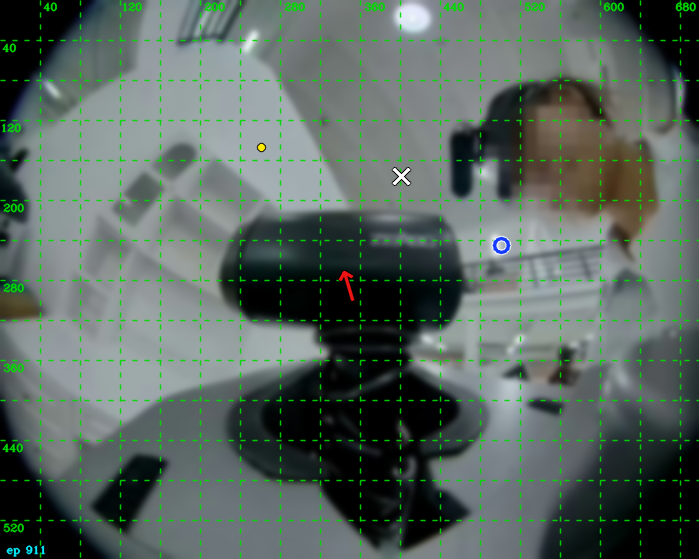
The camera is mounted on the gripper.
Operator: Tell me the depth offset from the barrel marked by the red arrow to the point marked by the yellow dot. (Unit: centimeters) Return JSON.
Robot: {"estimate_cm": 94}
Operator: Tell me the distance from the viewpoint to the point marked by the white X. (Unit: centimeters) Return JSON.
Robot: {"estimate_cm": 383}
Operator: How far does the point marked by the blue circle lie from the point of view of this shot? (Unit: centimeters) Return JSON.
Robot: {"estimate_cm": 422}
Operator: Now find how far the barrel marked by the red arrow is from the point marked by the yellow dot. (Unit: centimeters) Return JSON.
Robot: {"estimate_cm": 158}
